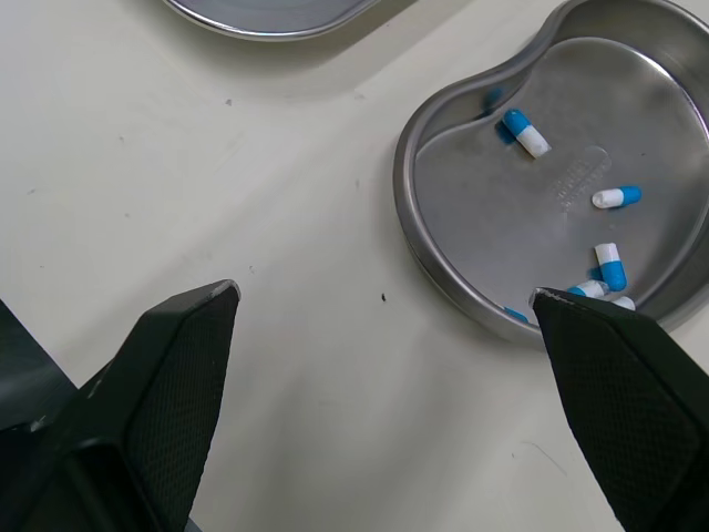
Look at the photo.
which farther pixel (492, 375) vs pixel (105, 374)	pixel (492, 375)
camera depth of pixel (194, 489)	7 cm
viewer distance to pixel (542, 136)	17 cm
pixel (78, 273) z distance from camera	14 cm
